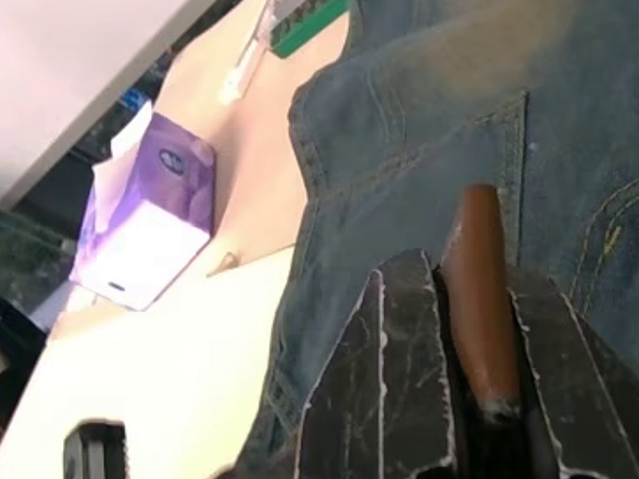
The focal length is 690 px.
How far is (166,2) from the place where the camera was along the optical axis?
2.853 ft

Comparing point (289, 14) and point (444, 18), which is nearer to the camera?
point (444, 18)

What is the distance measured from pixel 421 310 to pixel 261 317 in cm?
34.1

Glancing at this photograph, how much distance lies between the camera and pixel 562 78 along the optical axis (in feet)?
0.884

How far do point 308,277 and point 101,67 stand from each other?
76.1 cm

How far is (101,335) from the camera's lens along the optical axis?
24.58 inches

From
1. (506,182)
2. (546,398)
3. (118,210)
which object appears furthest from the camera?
(118,210)

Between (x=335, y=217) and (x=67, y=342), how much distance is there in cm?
42.0

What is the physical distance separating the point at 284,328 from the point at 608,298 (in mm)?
193

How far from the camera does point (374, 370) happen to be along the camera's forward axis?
65 mm

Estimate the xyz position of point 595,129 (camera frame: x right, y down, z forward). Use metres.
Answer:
(0.102, -0.040, 0.243)

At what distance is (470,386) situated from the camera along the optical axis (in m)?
0.067

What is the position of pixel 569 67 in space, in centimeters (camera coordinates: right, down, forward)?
(10.2, -7.0, 26.9)

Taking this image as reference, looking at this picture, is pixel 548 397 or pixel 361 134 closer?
pixel 548 397

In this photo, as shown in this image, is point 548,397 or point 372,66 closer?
point 548,397

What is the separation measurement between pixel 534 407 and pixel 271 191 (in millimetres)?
416

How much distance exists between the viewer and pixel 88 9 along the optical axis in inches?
36.51

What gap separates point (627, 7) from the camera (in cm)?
25.3

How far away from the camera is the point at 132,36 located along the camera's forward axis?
940mm

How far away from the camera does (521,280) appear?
8.1 cm

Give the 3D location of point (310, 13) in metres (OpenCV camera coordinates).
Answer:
(-0.006, -0.167, 0.509)

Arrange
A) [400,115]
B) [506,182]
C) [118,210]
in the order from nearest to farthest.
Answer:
[506,182] < [400,115] < [118,210]
